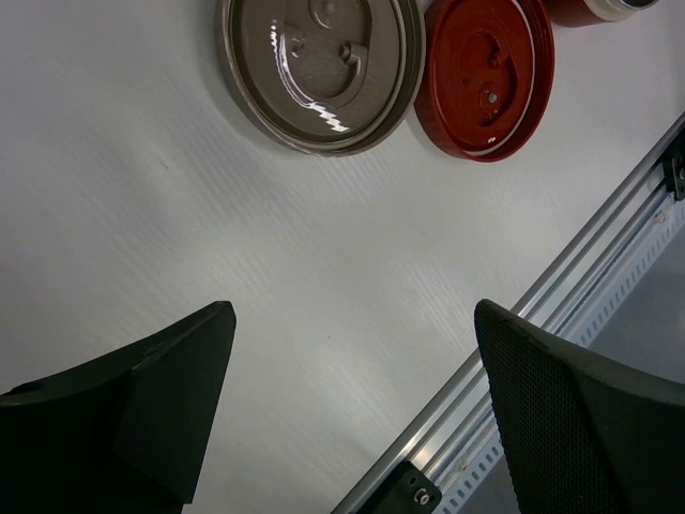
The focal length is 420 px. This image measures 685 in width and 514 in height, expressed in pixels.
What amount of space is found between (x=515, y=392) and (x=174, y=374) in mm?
88

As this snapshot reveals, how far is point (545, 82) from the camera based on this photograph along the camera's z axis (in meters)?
0.30

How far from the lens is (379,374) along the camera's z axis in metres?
0.31

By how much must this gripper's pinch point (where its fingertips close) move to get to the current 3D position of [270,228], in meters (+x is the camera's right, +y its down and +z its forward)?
(-0.045, -0.036, 0.090)

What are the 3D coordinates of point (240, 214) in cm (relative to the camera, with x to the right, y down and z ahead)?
(-5.9, -2.4, 22.9)

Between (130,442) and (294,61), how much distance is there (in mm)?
194

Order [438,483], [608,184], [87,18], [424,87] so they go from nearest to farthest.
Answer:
[87,18] < [424,87] < [438,483] < [608,184]

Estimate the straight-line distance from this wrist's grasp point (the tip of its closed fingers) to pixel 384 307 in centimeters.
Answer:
15.3

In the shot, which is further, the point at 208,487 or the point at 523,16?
the point at 523,16

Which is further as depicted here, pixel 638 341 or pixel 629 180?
pixel 638 341

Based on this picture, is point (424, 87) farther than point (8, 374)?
Yes

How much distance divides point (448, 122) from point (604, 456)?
23.7cm

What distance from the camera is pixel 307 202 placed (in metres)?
0.25

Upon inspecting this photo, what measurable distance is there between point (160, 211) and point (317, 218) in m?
0.09

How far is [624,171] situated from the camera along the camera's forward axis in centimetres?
41.7

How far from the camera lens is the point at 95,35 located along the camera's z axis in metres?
0.18

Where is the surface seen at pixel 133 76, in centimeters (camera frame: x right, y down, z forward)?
(-9.7, -8.2, 18.7)

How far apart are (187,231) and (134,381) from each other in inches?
5.67

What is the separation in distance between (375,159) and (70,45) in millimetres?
163

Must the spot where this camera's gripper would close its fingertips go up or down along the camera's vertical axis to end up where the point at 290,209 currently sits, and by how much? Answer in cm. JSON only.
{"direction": "up", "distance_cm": 4.7}

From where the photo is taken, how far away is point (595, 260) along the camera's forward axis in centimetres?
43.0

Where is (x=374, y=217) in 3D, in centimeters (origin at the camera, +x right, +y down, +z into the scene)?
(1.7, -2.6, 27.4)

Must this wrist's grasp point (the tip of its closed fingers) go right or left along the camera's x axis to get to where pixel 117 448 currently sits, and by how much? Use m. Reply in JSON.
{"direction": "left", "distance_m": 0.045}

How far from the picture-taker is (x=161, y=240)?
0.21 metres

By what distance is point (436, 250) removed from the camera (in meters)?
0.31

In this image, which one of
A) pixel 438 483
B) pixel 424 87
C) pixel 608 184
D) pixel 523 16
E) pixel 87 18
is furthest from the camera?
pixel 608 184

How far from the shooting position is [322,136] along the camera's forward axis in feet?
0.76
